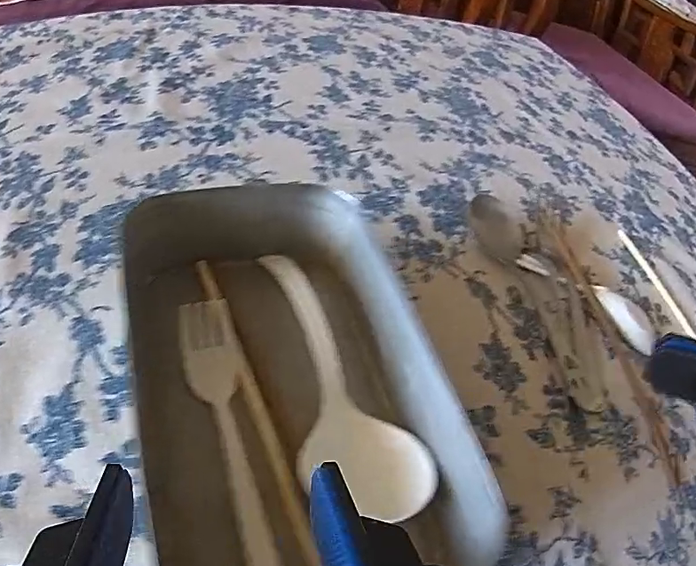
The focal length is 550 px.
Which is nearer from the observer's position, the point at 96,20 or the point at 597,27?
the point at 96,20

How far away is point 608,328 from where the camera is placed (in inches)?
13.55

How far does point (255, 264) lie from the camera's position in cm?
31.0

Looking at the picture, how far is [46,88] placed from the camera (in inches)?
17.22

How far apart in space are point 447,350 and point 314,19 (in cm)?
53.1

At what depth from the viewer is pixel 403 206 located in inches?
15.27

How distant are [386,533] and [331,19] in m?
0.69

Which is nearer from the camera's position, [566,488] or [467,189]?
[566,488]

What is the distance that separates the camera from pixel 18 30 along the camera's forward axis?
543 mm

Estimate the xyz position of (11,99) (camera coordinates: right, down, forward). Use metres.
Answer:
(-0.300, -0.182, 0.417)

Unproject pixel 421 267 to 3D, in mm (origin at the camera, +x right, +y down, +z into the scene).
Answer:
(47, -10, 344)

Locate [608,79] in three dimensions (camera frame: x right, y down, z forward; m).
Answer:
(0.606, -0.459, 1.076)

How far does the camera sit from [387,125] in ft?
1.54

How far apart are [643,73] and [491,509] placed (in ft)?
4.89

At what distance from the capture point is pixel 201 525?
0.20 meters

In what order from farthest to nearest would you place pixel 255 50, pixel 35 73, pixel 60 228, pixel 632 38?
pixel 632 38 → pixel 255 50 → pixel 35 73 → pixel 60 228

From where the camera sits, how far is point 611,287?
382 mm

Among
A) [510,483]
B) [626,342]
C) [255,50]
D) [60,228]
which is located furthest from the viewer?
[255,50]

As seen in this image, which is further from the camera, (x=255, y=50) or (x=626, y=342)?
(x=255, y=50)

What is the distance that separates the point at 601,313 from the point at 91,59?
518mm

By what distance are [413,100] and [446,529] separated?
1.366 feet

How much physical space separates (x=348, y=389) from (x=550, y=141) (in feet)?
1.30

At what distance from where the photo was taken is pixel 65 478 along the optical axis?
0.20m
